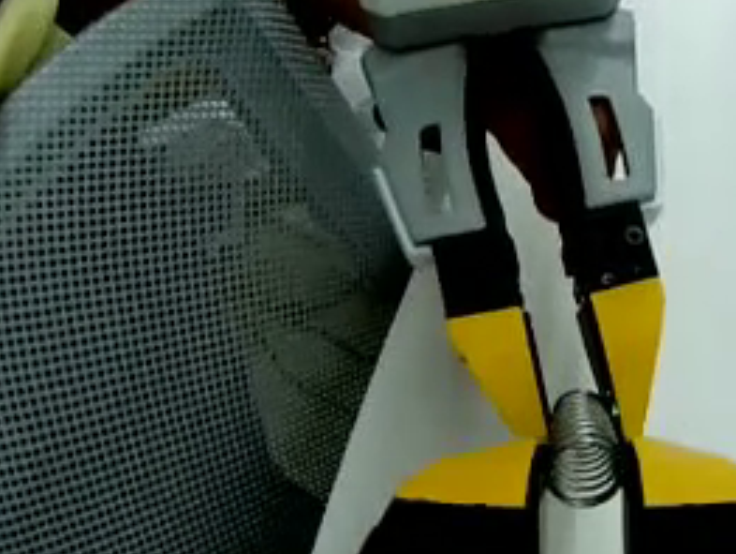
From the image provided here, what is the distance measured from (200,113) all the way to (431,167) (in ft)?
0.354

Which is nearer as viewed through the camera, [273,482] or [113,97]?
[113,97]

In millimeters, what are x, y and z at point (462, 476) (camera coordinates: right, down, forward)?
(13, 33, 94)

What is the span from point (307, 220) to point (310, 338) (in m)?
0.053

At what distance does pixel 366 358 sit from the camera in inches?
11.65

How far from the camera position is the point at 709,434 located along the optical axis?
0.204m

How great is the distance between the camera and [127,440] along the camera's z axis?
20.6 cm

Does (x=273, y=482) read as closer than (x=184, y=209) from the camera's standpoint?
No

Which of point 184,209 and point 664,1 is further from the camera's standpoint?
point 664,1

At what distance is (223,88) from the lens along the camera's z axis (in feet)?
0.741

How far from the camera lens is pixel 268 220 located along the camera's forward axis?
9.93 inches

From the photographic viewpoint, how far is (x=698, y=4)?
1.186ft

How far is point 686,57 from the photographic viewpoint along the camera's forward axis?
329 mm

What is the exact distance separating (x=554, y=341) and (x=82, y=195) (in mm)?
198

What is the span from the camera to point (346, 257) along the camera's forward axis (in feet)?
0.929

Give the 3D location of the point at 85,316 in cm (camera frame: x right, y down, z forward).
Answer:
(-10.5, 1.8, 19.9)

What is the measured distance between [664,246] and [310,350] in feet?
0.572
